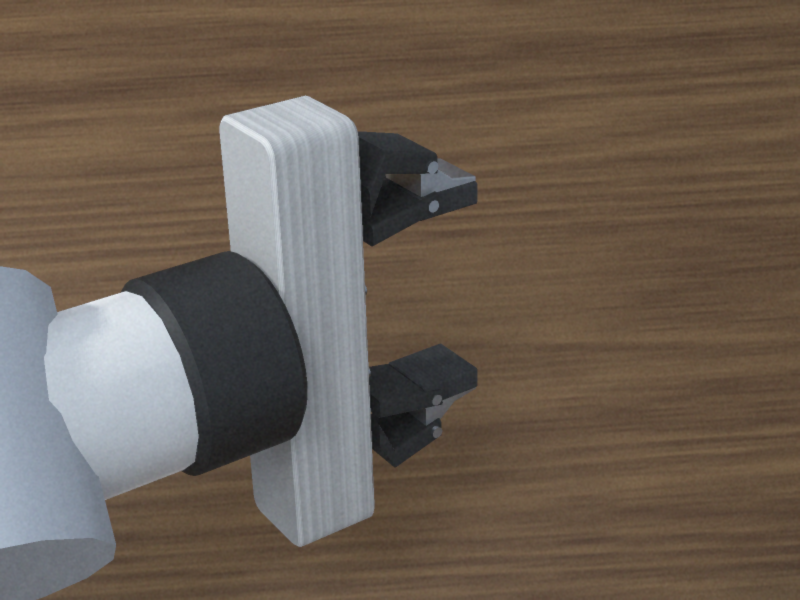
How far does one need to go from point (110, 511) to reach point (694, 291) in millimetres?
316

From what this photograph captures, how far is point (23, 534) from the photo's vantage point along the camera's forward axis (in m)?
0.39

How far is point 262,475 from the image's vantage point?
1.725ft

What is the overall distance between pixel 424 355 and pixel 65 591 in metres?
0.23

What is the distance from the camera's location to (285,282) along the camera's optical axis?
0.46 metres

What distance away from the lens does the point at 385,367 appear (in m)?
0.55

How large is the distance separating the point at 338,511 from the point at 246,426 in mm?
78

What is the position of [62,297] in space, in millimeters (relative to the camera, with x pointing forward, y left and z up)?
(706, 173, 1)

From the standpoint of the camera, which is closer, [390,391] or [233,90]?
[390,391]

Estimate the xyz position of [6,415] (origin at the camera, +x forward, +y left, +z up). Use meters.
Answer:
(0.407, 0.116, -0.034)

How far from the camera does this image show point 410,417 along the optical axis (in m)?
0.55

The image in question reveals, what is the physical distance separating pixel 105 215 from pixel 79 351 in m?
0.30

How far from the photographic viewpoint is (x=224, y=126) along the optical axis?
0.46 m

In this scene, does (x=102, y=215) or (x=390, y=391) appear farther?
(x=102, y=215)

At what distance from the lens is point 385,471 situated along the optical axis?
678 mm

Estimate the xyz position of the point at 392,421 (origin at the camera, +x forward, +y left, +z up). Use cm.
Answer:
(54.6, 0.3, -4.8)

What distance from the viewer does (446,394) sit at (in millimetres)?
537

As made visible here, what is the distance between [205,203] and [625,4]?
0.861ft

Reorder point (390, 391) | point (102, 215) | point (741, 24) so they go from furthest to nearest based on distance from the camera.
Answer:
point (741, 24), point (102, 215), point (390, 391)

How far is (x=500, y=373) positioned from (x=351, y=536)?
0.366 ft

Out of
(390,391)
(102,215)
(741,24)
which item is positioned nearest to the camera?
(390,391)

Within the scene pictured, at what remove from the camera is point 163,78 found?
0.75m
